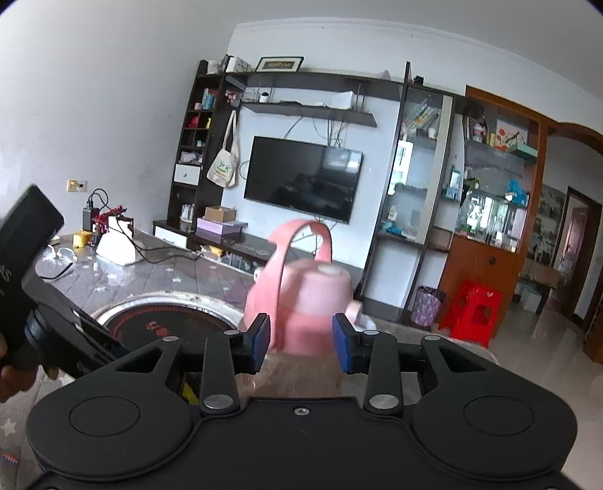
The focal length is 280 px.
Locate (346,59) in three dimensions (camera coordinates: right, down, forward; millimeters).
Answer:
(411, -1757, 2143)

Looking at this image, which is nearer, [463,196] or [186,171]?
[463,196]

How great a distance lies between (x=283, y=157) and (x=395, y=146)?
3.458ft

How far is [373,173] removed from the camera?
2.271m

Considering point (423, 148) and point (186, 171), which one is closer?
point (423, 148)

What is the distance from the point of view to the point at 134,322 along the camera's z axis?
401 millimetres

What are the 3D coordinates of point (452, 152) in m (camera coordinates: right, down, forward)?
(1.206, -0.781, 1.930)

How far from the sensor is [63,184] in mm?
1475

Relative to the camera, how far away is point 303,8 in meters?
2.024

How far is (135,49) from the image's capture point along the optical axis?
1568mm

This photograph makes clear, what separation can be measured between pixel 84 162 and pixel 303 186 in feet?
6.186

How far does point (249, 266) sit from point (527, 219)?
2.484 meters

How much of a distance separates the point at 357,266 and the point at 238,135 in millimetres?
1725

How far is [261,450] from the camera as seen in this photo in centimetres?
4.4

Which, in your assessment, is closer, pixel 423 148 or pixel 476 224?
pixel 423 148

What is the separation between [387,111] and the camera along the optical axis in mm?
2107

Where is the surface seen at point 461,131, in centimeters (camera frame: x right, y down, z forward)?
(130.8, -97.6, 189.2)

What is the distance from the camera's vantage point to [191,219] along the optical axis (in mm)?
2578

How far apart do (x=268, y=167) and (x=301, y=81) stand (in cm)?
85.4

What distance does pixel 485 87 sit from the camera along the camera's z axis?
1.787 m

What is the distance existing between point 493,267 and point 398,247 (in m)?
0.889
